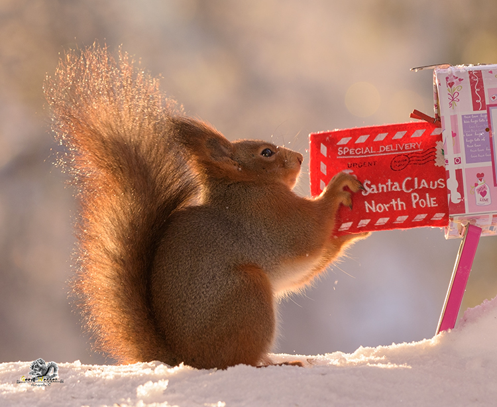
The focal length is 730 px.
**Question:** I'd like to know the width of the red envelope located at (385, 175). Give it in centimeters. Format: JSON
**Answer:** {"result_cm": 8.3}

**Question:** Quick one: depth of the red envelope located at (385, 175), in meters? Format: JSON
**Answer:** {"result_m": 0.430}

